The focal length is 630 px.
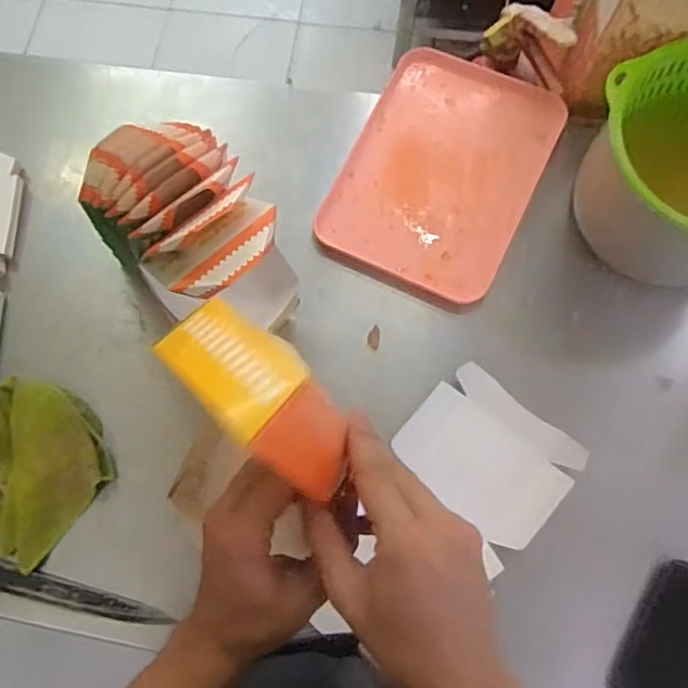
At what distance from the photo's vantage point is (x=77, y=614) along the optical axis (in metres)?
0.621

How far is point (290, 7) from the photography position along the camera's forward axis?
2.061 metres

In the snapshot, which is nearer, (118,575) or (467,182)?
(118,575)

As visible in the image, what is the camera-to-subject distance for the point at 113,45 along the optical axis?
1.941 metres

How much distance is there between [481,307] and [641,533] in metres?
0.290

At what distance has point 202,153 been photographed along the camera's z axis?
18.70 inches

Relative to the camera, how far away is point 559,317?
762mm

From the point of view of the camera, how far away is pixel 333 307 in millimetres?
740

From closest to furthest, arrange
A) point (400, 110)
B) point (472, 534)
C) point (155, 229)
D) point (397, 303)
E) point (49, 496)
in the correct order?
point (472, 534) → point (155, 229) → point (49, 496) → point (397, 303) → point (400, 110)

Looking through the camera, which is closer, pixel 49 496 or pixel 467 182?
pixel 49 496

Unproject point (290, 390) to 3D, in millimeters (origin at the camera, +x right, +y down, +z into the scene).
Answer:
(-27, 23, 305)

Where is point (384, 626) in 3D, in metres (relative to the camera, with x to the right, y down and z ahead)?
(0.020, 0.141, 0.313)

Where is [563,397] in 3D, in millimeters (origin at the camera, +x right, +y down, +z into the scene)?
(246, 61, 738)

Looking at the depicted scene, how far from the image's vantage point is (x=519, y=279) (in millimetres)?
765

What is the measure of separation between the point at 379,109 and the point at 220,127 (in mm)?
209

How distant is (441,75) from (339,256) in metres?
0.290

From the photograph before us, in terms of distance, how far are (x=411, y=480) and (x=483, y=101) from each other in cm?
63.4

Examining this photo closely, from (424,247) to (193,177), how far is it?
0.364 metres

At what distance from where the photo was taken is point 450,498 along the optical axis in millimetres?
668

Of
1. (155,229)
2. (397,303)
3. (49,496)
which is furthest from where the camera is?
(397,303)

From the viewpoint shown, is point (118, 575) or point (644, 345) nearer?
point (118, 575)

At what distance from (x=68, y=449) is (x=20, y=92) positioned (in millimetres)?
510

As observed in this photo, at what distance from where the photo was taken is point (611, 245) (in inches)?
30.49
